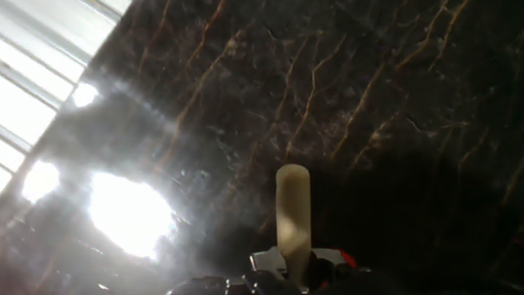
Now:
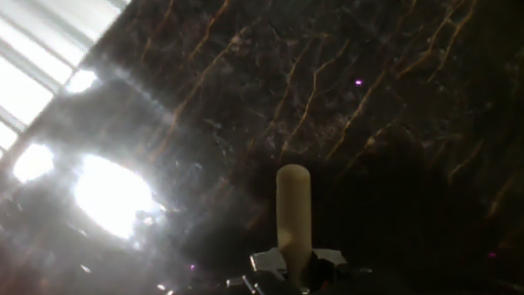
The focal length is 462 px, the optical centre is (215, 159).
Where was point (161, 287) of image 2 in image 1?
out of view
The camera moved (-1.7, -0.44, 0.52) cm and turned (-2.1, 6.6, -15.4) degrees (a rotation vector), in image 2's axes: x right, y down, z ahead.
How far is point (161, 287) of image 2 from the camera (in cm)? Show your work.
Same point in image 1: out of view, so can't triangulate
Depth by eye ≈ 38.0 cm
